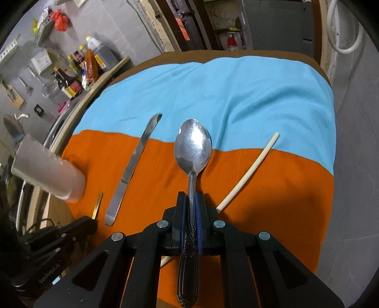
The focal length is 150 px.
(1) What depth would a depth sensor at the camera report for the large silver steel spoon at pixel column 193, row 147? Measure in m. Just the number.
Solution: 0.143
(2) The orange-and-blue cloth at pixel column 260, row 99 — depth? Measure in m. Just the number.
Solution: 0.138
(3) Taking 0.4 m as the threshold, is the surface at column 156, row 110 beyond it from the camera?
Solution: nope
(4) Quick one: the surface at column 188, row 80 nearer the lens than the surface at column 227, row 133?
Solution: nope
